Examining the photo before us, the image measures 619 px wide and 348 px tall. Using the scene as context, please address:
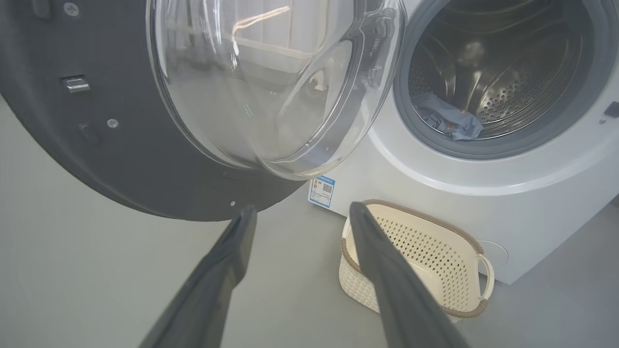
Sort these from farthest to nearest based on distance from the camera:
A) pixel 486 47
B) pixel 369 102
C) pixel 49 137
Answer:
pixel 486 47, pixel 369 102, pixel 49 137

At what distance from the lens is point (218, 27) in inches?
7.48

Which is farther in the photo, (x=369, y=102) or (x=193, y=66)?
(x=369, y=102)

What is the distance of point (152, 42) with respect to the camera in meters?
0.170

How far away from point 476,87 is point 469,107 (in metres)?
0.054

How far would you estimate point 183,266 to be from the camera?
530 mm

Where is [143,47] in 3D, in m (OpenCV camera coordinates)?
(-0.121, -0.089, 0.168)

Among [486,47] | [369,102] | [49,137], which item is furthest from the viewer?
[486,47]

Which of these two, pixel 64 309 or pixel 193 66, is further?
pixel 64 309

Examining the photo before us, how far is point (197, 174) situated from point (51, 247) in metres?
0.588

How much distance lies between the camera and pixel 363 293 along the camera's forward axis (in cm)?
46.2

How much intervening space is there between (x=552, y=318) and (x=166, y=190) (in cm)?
83.2

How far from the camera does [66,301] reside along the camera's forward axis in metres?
0.436

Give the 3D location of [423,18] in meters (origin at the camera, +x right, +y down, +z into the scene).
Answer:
(0.198, -0.260, 0.395)

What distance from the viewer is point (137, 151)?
0.651 ft

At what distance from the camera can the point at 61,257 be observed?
507mm

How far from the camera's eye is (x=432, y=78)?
2.204ft

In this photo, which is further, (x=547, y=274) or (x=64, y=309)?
(x=547, y=274)

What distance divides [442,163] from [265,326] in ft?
1.616

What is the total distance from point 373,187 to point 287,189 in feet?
0.902

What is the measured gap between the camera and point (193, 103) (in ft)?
0.687

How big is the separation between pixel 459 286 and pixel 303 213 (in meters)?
0.421

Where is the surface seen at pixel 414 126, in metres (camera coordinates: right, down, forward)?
(0.222, -0.089, 0.493)
